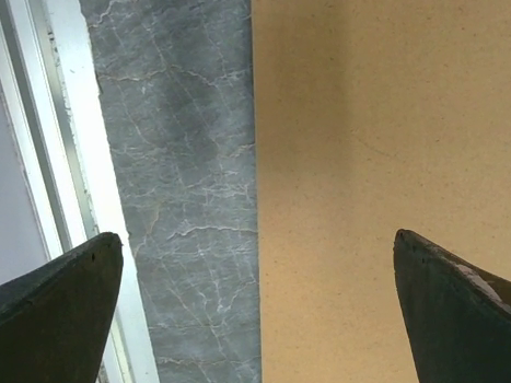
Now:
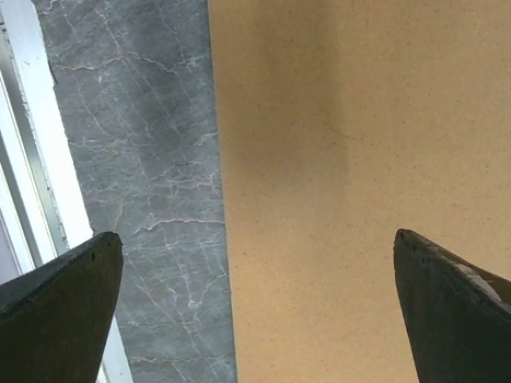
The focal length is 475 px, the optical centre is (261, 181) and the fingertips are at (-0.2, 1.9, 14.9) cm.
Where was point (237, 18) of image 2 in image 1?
[280, 35]
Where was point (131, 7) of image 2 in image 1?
[178, 22]
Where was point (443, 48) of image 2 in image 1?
[479, 71]
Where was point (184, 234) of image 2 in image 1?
[217, 241]
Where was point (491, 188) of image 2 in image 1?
out of view
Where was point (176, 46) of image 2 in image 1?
[219, 61]
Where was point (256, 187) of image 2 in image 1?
[290, 198]
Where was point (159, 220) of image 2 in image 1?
[193, 226]
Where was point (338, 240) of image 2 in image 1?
[367, 252]
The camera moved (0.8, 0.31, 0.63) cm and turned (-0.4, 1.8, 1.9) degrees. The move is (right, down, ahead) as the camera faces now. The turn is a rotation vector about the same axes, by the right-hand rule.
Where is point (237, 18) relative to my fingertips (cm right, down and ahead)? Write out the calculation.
Same point in image 1: (280, 35)
Lens distortion: small
With the camera's turn undone = (280, 35) rotated by (0.4, -1.8, -1.9) degrees = (260, 31)
Shift in x = 260 − 237 = 23 px
Pixels from centre = 260 − 261 = -1 px
Depth = (focal length × move right − pixels from centre × move ahead) / shift = (475 × 0.8 − (-1) × 0.63) / 23 = (380 − (-0.63)) / 23 = 380.63 / 23 = 16.5 cm
Right of the camera = (x − centre x) × depth / focal length = (237 − 261) × 16.5 / 475 = -0.8 cm
Down from the camera = (y − centre y) × depth / focal length = (18 − 181) × 16.5 / 475 = -5.7 cm
From the fingertips = (right, down, depth) − fingertips = (-0.8, -5.7, 16.5) − (-0.2, 1.9, 14.9) = (-0.6, -7.6, 1.6) cm
Is that point where the fingertips would close? no
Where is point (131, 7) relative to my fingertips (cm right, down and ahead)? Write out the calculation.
Same point in image 1: (178, 22)
Lens distortion: small
With the camera's turn undone = (178, 22) rotated by (0.4, -1.8, -1.9) degrees = (157, 20)
Shift in x = 157 − 131 = 26 px
Pixels from centre = 157 − 261 = -104 px
Depth = (focal length × move right − pixels from centre × move ahead) / shift = (475 × 0.8 − (-104) × 0.63) / 26 = (380 − (-65.52)) / 26 = 445.52 / 26 = 17.1 cm
Right of the camera = (x − centre x) × depth / focal length = (131 − 261) × 17.1 / 475 = -4.7 cm
Down from the camera = (y − centre y) × depth / focal length = (7 − 181) × 17.1 / 475 = -6.3 cm
From the fingertips = (right, down, depth) − fingertips = (-4.7, -6.3, 17.1) − (-0.2, 1.9, 14.9) = (-4.5, -8.2, 2.2) cm
Is that point where the fingertips would close? no
